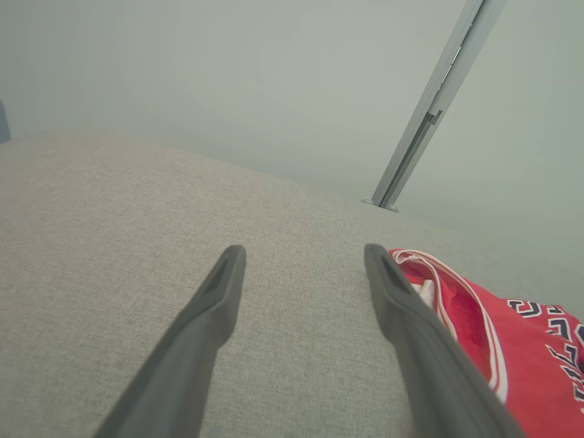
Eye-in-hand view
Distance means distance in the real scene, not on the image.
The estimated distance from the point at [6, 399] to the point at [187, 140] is 26.1 inches.
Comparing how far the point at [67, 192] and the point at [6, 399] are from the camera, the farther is the point at [67, 192].
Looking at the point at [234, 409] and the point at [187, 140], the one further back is the point at [187, 140].
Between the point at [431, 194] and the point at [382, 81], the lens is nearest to the point at [382, 81].
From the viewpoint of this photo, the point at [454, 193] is 30.8 inches away.
